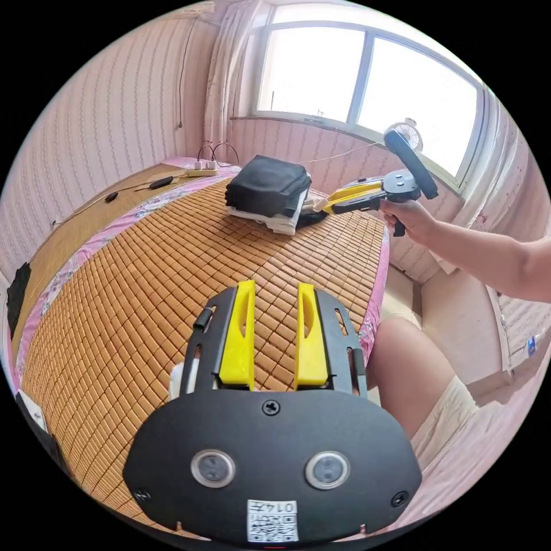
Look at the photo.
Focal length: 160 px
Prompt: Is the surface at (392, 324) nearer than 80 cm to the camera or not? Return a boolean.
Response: True

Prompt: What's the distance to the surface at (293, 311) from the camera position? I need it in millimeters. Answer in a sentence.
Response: From the lens, the surface at (293, 311) is about 344 mm away.

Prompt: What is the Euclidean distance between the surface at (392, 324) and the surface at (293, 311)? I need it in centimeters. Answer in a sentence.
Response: distance from the surface at (392, 324) to the surface at (293, 311) is roughly 28.8 cm

